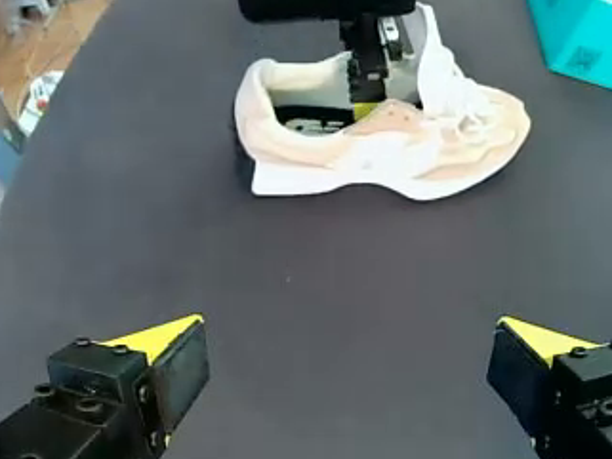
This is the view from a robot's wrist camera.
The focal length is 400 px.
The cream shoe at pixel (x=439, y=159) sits 33.3 centimetres from the camera.
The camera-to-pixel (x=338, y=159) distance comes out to 32.3 centimetres.
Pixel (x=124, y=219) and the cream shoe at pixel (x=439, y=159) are 30.3 centimetres apart.
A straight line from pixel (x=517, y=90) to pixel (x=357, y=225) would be 27.5 centimetres long.
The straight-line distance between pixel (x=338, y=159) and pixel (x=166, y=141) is 19.3 centimetres.
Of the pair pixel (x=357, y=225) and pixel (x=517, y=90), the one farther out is pixel (x=517, y=90).
